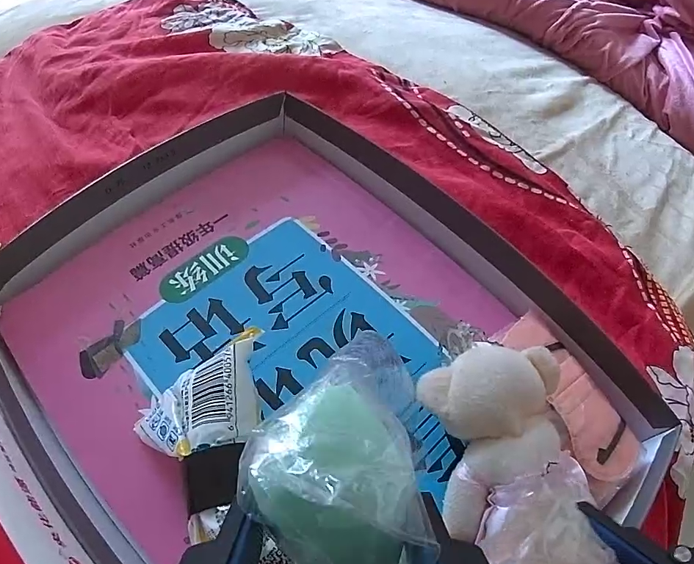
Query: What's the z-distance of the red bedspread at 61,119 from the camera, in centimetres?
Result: 30.3 cm
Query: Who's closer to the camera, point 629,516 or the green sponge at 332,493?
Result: The green sponge at 332,493
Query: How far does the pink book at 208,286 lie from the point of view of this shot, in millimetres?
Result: 218 mm
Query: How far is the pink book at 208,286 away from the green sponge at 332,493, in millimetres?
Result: 152 mm
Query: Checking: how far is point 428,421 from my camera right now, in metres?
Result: 0.192 m
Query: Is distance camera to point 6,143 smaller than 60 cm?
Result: Yep
